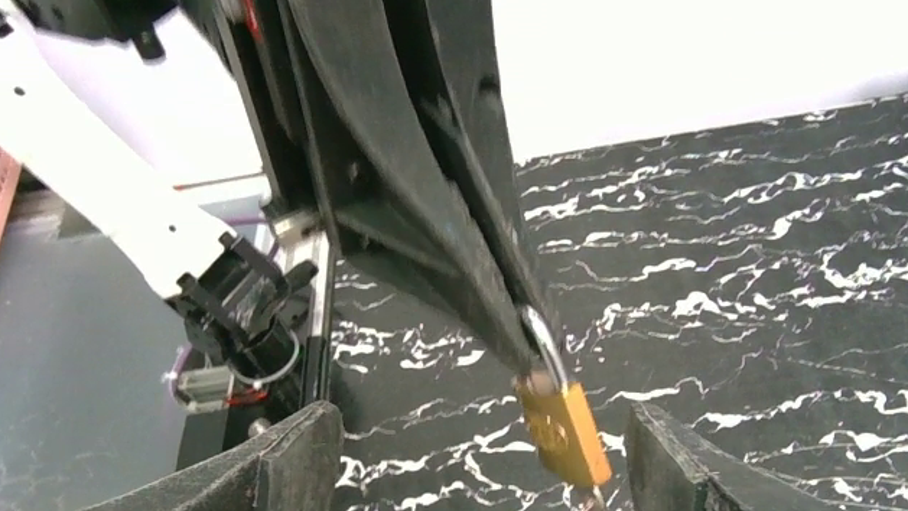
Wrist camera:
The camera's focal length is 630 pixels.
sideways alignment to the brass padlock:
Right by 0.022 m
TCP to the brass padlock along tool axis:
0.019 m
